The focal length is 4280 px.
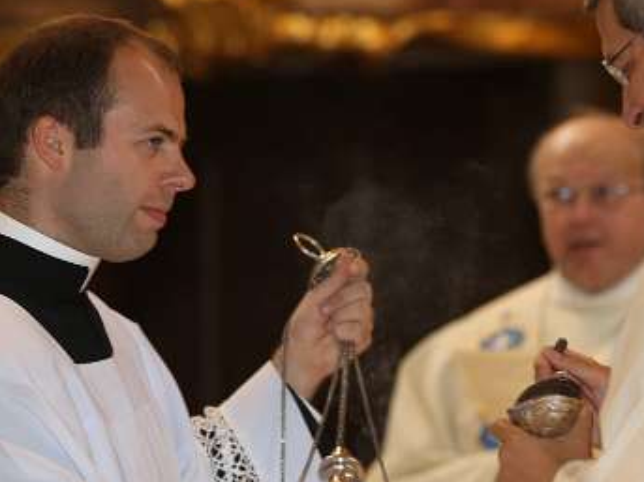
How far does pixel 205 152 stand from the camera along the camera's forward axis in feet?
54.1

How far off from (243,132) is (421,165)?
0.88 m

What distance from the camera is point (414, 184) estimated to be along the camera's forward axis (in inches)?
591

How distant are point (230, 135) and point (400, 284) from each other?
5305mm

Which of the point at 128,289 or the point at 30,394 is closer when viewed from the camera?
the point at 30,394

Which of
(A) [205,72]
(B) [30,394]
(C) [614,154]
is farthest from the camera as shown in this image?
(A) [205,72]

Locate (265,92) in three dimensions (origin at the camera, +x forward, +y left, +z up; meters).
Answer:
(16.41, 0.22, 0.57)

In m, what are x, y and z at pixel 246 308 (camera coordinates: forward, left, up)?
(16.25, 0.29, -0.26)

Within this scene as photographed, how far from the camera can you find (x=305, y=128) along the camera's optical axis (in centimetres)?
1639

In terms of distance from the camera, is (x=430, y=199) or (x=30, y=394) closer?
(x=30, y=394)

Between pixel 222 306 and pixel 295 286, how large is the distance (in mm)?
290

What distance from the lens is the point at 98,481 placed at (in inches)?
271

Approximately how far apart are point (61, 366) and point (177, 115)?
56cm

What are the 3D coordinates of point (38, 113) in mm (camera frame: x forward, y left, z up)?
(7252, 480, 216)

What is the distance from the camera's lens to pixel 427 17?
576 inches

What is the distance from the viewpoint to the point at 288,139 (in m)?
16.4

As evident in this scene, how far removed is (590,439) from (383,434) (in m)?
5.88

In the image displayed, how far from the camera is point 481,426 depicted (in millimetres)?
11895

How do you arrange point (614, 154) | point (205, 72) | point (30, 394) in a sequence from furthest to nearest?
point (205, 72)
point (614, 154)
point (30, 394)

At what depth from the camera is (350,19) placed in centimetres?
1456

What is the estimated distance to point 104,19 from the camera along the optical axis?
294 inches

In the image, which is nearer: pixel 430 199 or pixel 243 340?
pixel 430 199

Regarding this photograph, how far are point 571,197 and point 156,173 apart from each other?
468 centimetres
